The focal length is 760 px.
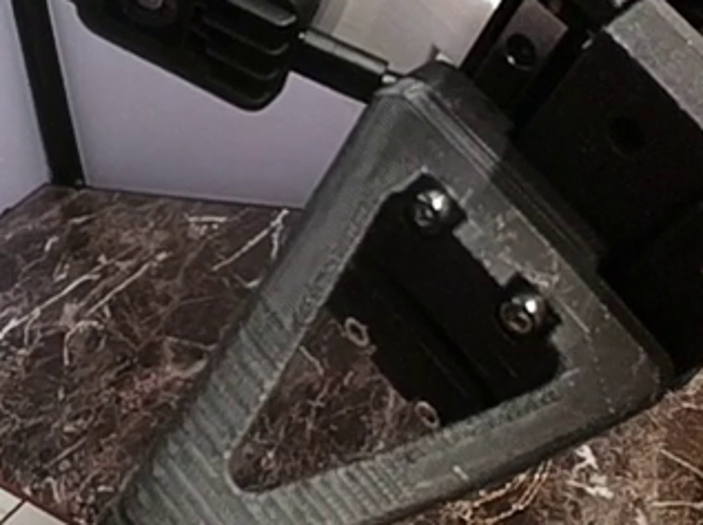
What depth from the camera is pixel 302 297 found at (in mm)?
105

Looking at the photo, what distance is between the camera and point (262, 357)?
0.330 ft

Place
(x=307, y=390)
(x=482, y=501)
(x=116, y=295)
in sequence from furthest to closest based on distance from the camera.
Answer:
(x=116, y=295) > (x=307, y=390) > (x=482, y=501)

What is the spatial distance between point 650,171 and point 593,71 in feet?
0.055

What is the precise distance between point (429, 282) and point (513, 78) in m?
0.036

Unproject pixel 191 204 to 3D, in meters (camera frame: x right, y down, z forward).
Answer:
(-0.159, -0.057, 0.745)

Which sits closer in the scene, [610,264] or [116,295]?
[610,264]

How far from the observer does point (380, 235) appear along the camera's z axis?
12.3cm

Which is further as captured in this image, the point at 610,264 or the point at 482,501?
the point at 482,501

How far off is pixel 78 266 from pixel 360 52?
567mm

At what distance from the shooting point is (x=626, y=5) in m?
0.107

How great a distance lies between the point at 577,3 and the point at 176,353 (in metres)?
0.479

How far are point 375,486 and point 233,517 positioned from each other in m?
0.019

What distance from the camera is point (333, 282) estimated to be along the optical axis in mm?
106

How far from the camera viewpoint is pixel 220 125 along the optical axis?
0.797 m

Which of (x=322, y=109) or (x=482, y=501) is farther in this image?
(x=322, y=109)

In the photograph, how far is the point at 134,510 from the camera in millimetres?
91

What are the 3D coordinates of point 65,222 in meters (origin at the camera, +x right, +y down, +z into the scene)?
(-0.288, -0.038, 0.731)

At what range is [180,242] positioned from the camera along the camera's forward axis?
0.685 metres

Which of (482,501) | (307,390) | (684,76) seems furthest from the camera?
(307,390)

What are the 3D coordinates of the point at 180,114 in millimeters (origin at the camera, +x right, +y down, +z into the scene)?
(-186, -162, 807)

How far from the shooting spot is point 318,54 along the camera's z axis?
14.6cm

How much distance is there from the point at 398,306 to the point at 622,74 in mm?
54
